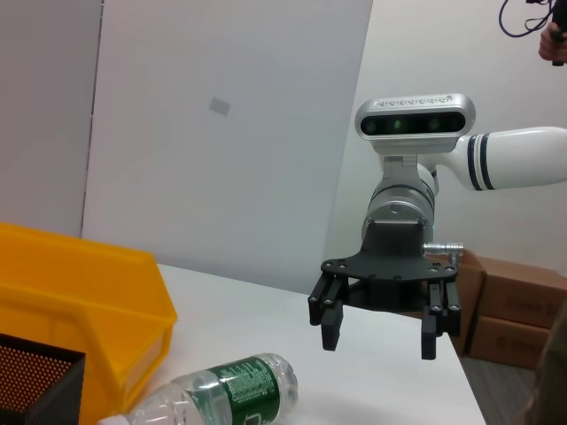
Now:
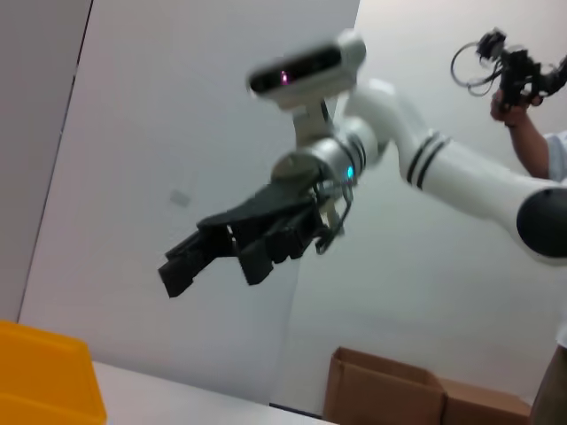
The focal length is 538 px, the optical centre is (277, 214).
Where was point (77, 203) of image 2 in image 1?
[122, 115]
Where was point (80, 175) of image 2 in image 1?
[121, 88]
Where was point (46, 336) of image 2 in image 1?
[117, 250]
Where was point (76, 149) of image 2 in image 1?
[114, 61]
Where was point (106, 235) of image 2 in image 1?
[153, 146]
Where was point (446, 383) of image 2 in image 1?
[485, 261]
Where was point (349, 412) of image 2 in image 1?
hidden
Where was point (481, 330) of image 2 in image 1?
[522, 209]
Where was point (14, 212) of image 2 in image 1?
[65, 129]
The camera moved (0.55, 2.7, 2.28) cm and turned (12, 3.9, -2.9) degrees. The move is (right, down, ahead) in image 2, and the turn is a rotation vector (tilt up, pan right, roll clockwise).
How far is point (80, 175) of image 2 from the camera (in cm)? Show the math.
Same point in image 1: (121, 88)
Lens distortion: small
With the camera's turn undone = (121, 88) rotated by (-12, -3.9, 2.9) degrees = (89, 193)
Shift in y = 193 - 175 = 18 px
Pixels from centre = 193 - 214 = -21 px
Depth = (focal length * move down - pixels from centre * move ahead) / shift = (538 * 2.7 - (-21) * 2.28) / 18 = (1452.6 - (-47.88)) / 18 = 1500.48 / 18 = 83.4 cm
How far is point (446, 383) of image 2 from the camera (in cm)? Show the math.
Same point in image 1: (485, 261)
Lens distortion: small
With the camera's turn undone = (485, 261) rotated by (-12, -3.9, 2.9) degrees = (446, 386)
Shift in y = 386 - 383 = 3 px, too small to triangulate
Estimated depth ≈ 281.1 cm
